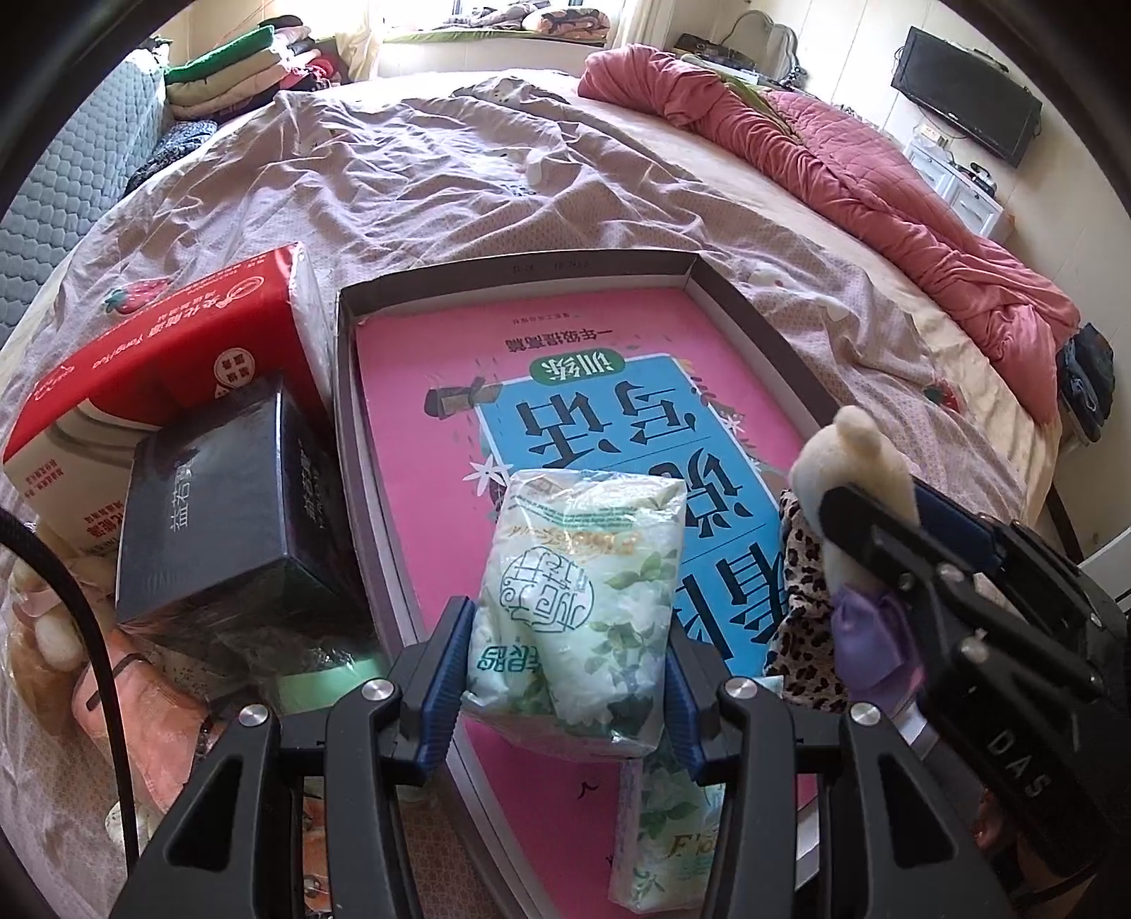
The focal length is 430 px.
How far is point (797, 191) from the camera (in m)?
0.532
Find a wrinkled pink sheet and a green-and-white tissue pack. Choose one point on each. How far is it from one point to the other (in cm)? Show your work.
Wrinkled pink sheet: pixel (877, 208), depth ≈ 43.7 cm
Green-and-white tissue pack: pixel (579, 579), depth ≈ 10.4 cm
Gap across the image ≈ 69.0 cm
Depth gap = 43.7 - 10.4 = 33.3 cm
Distance = √(gap across the image² + depth gap²) = √(69.0² + 33.3²) = 76.6 cm
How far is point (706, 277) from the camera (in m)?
0.246
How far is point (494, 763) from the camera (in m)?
0.119
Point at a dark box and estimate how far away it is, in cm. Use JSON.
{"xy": [237, 550], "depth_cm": 8.9}
